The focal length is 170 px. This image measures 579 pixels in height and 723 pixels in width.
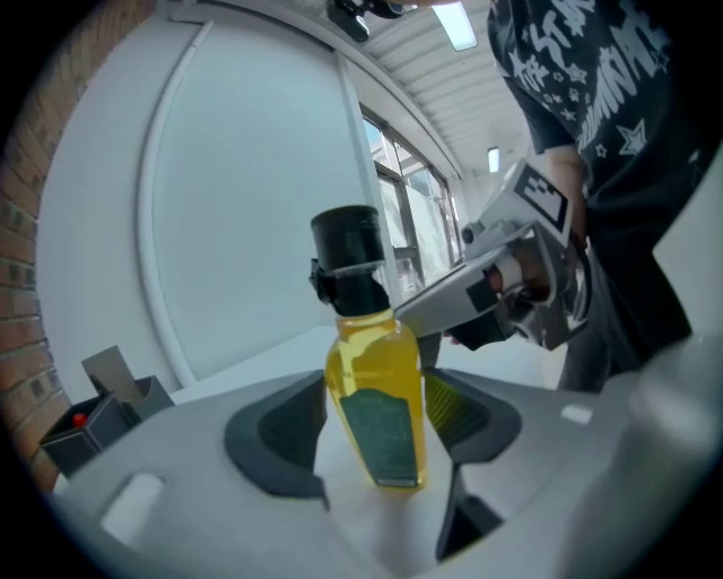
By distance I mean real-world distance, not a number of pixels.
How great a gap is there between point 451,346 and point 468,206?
3491mm

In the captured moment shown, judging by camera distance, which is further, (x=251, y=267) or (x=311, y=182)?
(x=311, y=182)

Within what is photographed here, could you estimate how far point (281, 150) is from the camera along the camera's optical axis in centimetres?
48.2

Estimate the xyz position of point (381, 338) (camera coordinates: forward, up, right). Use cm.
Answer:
(7.8, -2.5, 0.6)

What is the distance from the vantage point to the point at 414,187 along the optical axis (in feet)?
6.00

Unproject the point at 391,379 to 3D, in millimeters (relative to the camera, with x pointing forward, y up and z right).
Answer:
(72, -43, 11)

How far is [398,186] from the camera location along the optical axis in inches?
60.64

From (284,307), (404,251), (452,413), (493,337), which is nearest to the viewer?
(452,413)

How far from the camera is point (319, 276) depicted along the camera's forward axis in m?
0.08

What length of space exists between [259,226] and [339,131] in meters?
0.67

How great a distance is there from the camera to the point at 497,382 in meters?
0.06

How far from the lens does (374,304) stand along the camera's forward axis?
7.8 centimetres

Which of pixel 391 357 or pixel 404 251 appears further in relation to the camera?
pixel 404 251

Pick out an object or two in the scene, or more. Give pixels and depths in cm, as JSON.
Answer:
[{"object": "yellow-filled bottle", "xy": [376, 385], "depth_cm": 7.2}]

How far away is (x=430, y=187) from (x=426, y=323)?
2.82 metres

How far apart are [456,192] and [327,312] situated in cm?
350.2

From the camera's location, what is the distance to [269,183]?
0.46 meters

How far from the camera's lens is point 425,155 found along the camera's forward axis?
2101 millimetres
